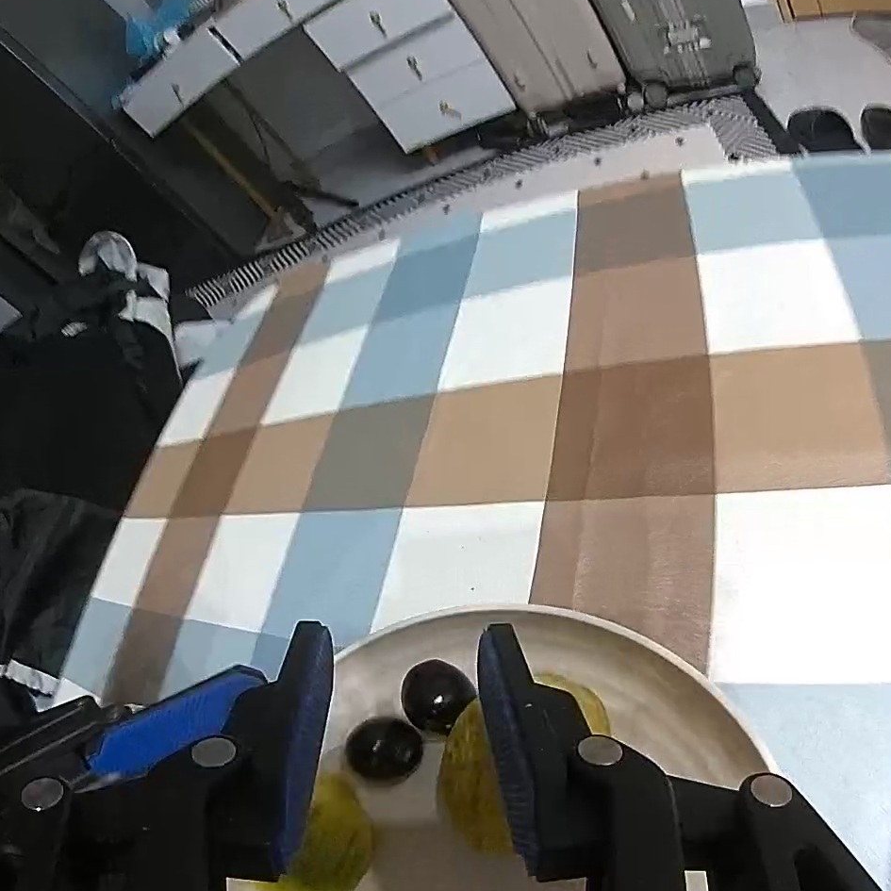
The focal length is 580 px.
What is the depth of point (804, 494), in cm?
15.9
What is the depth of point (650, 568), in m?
0.181
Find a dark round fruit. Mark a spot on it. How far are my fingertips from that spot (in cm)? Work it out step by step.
Where the fingertips would meet: at (407, 661), depth ~ 12.9 cm
Dark round fruit: at (436, 690), depth ~ 17.3 cm
Forward = object depth - fingertip depth = 17.3 - 12.9 = 4.4 cm
Right of the fingertips ~ 0.9 cm
Down from the fingertips ~ 2.2 cm
Distance = sqrt(forward**2 + right**2 + down**2) = sqrt(4.4**2 + 0.9**2 + 2.2**2) = 5.0 cm
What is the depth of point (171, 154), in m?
1.568
